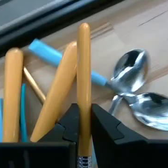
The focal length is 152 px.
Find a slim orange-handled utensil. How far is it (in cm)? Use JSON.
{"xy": [83, 70], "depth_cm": 10.3}
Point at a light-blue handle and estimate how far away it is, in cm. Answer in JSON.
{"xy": [56, 56], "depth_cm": 14.7}
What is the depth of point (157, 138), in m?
0.12
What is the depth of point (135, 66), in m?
0.13
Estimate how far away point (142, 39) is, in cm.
14.7
